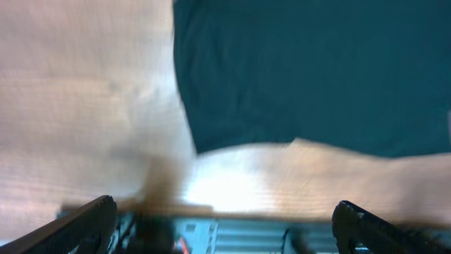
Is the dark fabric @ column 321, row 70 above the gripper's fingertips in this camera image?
Yes.
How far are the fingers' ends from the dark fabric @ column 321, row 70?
37.3 cm from the fingertips.
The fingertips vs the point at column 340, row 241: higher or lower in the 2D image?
In the 2D image, the fingertips appear higher than the point at column 340, row 241.
